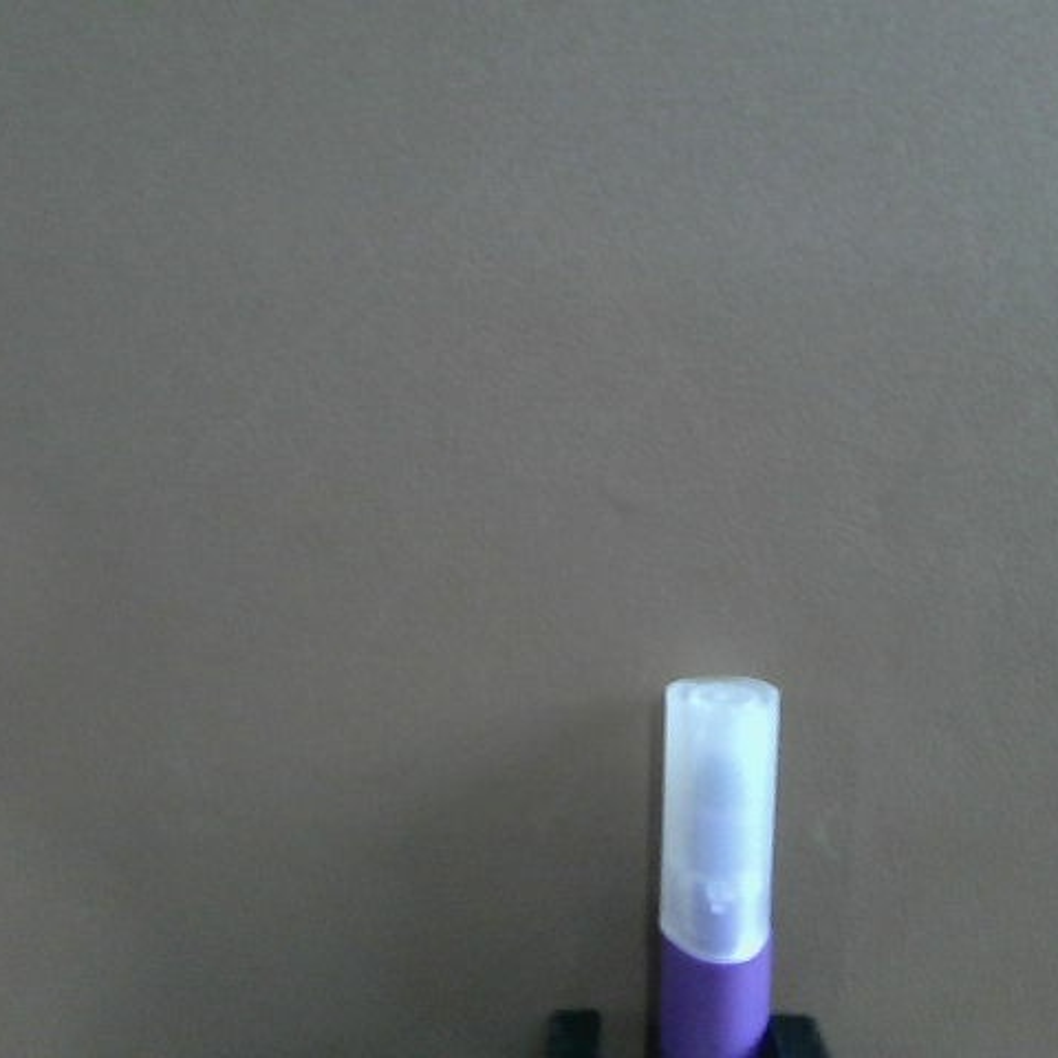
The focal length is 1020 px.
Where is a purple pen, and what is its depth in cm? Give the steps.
Location: (719, 721)
Endpoints: (661, 866), (769, 869)
Size in pixels = sqrt((769 - 661)^2 + (869 - 866)^2) = 108 px
Physical size: about 1.5 cm
Distance = focal length * physical size / size in pixels = 1020 * 1.5 / 108 = 14.2 cm
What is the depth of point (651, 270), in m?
0.14
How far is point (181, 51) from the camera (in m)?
0.13
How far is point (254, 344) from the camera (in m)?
0.14
